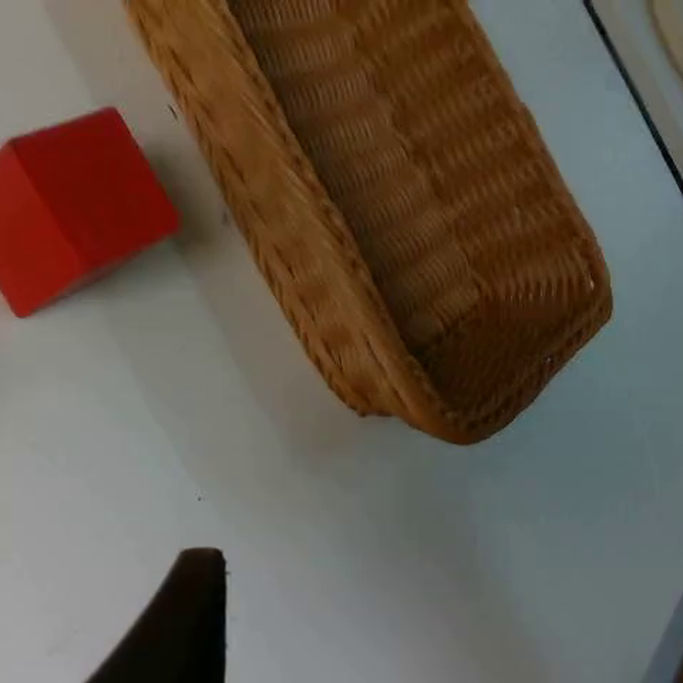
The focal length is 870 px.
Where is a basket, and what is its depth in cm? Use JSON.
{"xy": [416, 231], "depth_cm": 47.2}
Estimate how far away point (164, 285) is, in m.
0.362
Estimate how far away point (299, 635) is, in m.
0.349
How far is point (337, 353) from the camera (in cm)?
38.3
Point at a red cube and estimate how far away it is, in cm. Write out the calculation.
Location: (69, 199)
Endpoints: (20, 136), (101, 274)
Size in pixels = sqrt((101 - 20)**2 + (274 - 136)**2) = 160 px
Actual size ~ 4.9 cm
Distance from the camera = focal length * actual size / size in pixels = 870 * 4.9 / 160 = 26.6 cm
